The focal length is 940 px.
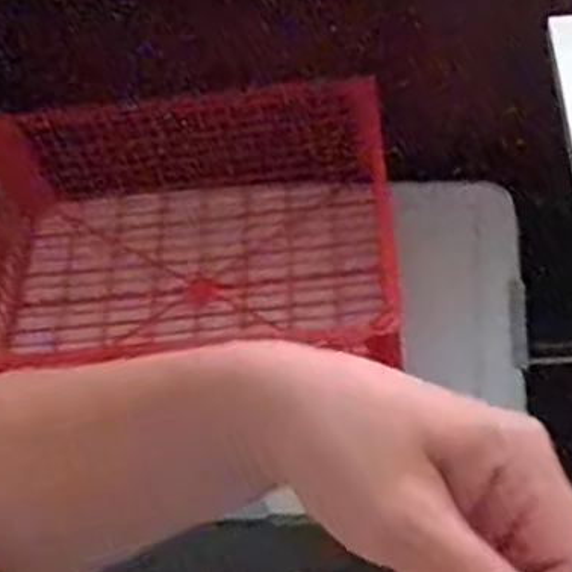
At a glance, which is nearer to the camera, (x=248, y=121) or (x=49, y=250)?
(x=248, y=121)

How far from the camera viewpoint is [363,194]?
113.5 centimetres

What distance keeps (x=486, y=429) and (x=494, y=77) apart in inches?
31.45

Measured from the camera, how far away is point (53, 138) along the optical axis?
1.08 m

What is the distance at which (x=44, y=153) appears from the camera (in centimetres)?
110.0

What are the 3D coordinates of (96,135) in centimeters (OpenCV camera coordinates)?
(-20.7, -16.6, 107.3)

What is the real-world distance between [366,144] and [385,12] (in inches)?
8.39

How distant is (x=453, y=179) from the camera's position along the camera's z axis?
1123 mm

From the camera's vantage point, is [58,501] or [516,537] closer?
[516,537]

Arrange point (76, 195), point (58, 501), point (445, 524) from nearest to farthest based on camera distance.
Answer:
point (445, 524) < point (58, 501) < point (76, 195)

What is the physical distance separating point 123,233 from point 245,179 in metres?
0.16

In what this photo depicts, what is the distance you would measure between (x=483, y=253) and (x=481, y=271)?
0.098 feet

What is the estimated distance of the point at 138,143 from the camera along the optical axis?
42.28 inches

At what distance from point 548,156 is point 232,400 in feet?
2.71

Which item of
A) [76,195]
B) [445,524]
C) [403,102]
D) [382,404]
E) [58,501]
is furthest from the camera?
[76,195]

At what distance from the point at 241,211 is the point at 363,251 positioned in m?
0.16

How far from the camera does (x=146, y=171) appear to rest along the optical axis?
3.670 ft

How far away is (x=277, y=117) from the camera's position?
3.419ft

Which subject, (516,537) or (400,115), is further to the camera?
(400,115)

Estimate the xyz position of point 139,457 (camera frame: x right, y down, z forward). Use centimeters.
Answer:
(-5.4, 6.5, 35.9)

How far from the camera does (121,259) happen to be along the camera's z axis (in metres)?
1.16

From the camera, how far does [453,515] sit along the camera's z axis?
0.26 m

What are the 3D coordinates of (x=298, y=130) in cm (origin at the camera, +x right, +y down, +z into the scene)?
(1.6, -17.4, 106.8)
